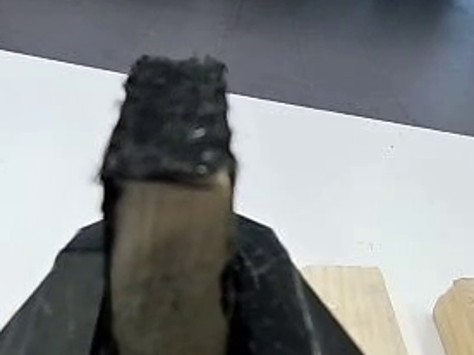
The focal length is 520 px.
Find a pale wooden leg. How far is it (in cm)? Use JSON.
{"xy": [169, 259], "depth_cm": 5.6}
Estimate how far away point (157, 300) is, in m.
0.058
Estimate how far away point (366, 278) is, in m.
0.215
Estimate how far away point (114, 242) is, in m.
0.056
